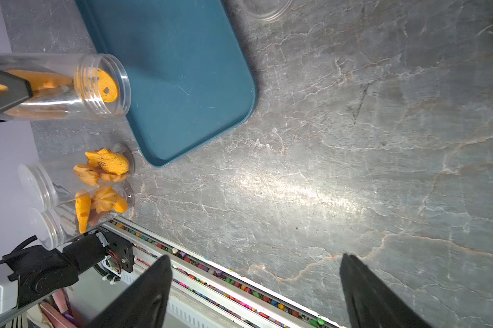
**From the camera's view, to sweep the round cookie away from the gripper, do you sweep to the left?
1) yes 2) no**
1)

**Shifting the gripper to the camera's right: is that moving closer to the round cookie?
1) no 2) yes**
1)

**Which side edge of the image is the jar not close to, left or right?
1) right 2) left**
1)

